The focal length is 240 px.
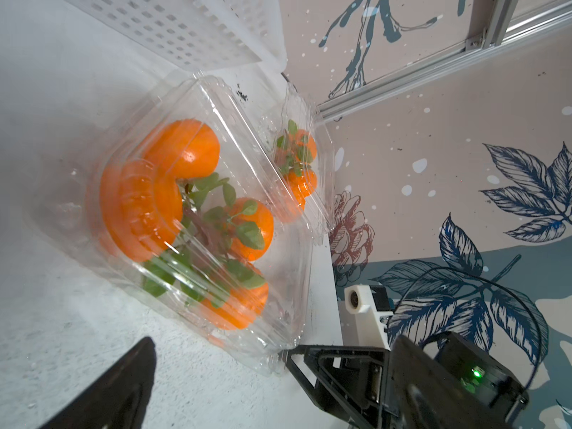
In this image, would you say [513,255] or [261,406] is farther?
[513,255]

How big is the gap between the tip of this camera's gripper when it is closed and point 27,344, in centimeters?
13.8

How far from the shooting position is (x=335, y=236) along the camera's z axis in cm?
68.2

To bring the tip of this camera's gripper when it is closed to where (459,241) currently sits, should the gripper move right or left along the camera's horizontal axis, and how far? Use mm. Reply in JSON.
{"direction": "right", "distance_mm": 371}

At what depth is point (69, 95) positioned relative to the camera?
0.158 meters

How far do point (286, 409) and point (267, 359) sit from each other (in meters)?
0.079

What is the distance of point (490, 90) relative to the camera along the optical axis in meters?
0.552

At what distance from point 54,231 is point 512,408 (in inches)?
15.87

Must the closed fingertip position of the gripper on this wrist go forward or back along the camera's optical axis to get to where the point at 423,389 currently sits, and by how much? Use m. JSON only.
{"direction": "back", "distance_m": 0.017}

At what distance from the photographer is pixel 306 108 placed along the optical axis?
2.119ft

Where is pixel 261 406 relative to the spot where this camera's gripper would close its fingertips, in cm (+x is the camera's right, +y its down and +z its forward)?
(-2.4, 16.2, 18.9)

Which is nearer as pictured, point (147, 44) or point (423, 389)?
point (423, 389)

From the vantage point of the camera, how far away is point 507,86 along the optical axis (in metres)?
0.538

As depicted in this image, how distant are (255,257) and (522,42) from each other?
72.7 cm

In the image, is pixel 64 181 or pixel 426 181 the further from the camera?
pixel 426 181

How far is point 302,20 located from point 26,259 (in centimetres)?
54.8

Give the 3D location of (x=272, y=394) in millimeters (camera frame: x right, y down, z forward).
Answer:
(-18, 213, 308)

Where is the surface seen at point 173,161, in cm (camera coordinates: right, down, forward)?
(-7.6, -3.4, 15.8)

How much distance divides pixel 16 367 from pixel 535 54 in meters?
0.861

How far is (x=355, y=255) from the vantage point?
0.648 metres

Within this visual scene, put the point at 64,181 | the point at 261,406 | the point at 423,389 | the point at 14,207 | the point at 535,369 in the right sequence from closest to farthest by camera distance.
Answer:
1. the point at 423,389
2. the point at 14,207
3. the point at 64,181
4. the point at 261,406
5. the point at 535,369

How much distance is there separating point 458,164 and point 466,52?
9.66 inches

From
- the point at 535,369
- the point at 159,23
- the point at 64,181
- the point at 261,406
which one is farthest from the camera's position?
the point at 535,369

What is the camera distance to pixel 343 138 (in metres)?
0.709

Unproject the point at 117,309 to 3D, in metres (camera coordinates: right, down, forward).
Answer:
(-0.120, 0.063, 0.165)

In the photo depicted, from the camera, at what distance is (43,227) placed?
0.136 meters

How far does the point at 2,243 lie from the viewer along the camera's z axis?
4.75 inches
